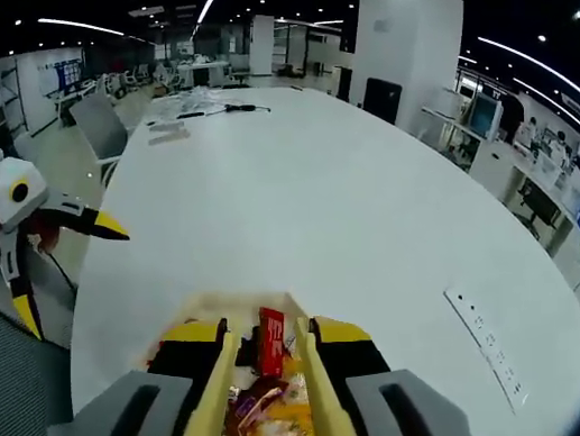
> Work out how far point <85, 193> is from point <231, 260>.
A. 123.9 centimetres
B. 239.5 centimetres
B
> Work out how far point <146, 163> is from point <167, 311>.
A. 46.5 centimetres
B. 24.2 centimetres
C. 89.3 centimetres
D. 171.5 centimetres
A
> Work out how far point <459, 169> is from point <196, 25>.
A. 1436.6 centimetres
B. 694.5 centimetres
B
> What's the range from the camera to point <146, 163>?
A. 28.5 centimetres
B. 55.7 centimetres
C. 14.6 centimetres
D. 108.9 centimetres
B
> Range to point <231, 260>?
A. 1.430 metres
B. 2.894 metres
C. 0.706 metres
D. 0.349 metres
D
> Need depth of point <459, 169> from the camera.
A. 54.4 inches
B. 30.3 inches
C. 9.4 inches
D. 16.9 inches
B
